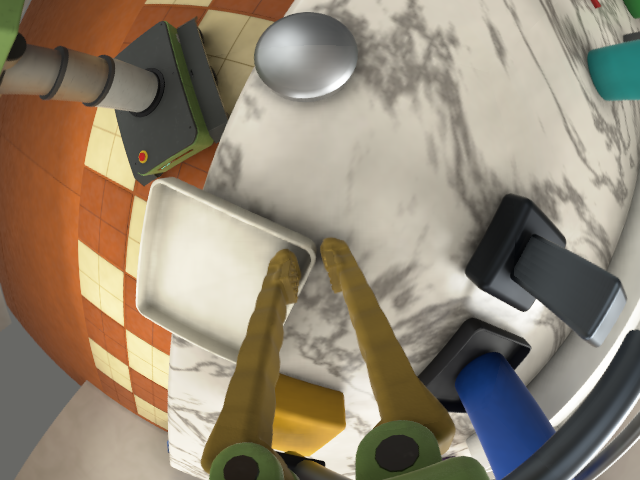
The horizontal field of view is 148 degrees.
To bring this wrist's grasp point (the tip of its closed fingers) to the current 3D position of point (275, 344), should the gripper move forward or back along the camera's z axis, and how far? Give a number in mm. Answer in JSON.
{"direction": "back", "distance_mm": 76}

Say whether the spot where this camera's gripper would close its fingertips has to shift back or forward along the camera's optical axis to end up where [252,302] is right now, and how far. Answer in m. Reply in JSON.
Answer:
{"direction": "forward", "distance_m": 0.020}

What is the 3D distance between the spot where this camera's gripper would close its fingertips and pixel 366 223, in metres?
0.048

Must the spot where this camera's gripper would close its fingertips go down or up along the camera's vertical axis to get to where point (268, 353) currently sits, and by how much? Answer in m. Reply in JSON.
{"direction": "down", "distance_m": 0.027}

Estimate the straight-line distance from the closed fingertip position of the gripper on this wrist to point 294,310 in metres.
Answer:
0.051

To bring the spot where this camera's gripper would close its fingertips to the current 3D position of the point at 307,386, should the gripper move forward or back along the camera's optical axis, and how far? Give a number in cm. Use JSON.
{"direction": "forward", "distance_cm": 4.3}

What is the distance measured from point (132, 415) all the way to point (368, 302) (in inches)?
130.44

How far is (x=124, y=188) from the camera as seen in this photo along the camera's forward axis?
1.002 m

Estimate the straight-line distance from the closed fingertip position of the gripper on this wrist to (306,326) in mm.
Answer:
66

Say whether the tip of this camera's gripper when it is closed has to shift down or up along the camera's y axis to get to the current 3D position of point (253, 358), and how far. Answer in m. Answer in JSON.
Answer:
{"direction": "down", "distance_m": 0.028}

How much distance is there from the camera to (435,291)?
190 mm

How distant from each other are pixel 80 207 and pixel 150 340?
3.247 feet

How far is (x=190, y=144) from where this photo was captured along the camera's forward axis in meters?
0.723

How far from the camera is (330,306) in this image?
0.195m

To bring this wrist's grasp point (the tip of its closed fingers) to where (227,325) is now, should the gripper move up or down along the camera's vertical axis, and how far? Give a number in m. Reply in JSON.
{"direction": "down", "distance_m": 0.061}

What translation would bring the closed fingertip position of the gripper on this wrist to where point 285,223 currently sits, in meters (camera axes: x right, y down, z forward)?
(-0.018, -0.027, 0.002)

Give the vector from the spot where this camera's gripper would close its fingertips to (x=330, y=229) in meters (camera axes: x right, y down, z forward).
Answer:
(0.014, -0.022, 0.003)

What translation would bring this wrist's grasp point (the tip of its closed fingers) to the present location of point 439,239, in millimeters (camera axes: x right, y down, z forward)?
(99, -15, 4)

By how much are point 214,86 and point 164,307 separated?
0.855 m

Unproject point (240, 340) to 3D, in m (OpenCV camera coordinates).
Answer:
(-0.073, 0.092, 0.206)
